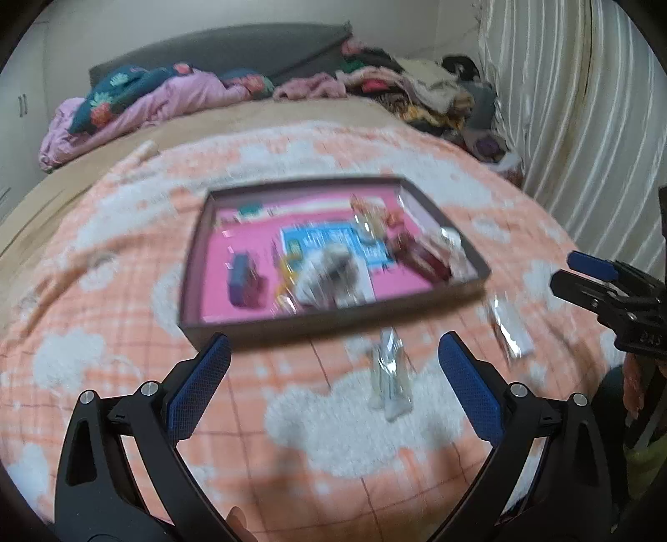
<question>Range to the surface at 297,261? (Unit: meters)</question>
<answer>0.269 m</answer>
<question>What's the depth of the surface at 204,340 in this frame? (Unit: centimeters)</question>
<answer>18.3 cm</answer>
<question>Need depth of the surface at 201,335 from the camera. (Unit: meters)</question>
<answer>0.179 m</answer>
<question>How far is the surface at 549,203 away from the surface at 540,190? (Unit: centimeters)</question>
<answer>10.1 cm</answer>
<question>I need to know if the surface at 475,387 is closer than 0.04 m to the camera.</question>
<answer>no</answer>
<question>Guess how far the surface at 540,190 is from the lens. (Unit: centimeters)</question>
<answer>114.8 cm</answer>
